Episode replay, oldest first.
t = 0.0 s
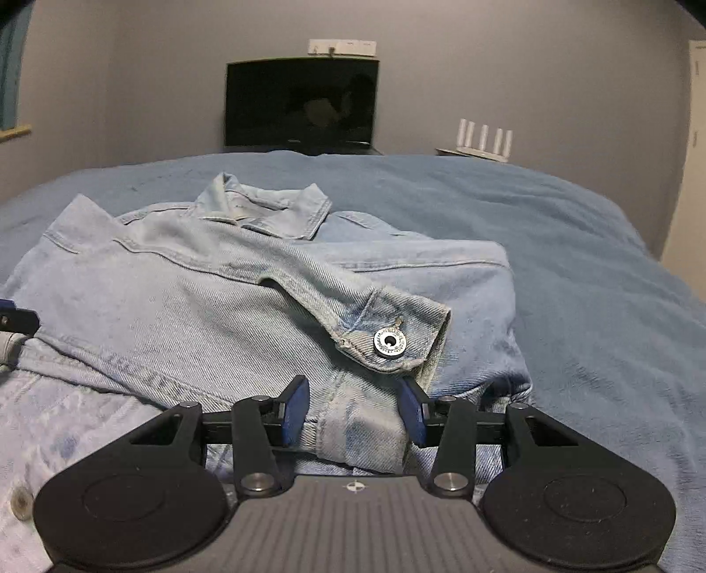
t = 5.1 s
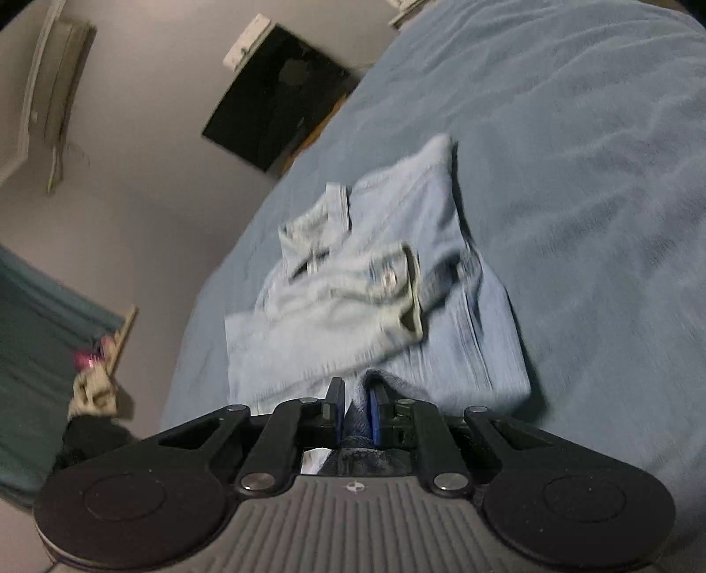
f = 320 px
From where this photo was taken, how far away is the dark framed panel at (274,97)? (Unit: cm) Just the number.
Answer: 137.1
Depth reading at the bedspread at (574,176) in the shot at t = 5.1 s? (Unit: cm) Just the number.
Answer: 21.9
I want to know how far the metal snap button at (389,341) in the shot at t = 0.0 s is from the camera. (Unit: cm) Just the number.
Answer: 15.4
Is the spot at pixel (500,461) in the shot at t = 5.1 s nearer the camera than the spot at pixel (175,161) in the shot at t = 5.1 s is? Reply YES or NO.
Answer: YES
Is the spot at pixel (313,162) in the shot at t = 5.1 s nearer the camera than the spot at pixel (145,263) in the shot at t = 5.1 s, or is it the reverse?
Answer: spot at pixel (313,162) in the shot at t = 5.1 s
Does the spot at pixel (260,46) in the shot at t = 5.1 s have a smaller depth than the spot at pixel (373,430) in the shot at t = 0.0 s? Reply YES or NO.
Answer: NO
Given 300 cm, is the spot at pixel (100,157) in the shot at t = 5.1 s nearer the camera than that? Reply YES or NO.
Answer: YES
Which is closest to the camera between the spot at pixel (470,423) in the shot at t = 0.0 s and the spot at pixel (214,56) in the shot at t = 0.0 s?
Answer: spot at pixel (470,423) in the shot at t = 0.0 s
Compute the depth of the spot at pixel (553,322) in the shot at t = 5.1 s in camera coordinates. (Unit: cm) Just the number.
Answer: 20.2
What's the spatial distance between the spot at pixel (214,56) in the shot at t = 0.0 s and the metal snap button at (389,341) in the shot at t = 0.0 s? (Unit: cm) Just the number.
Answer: 200.7
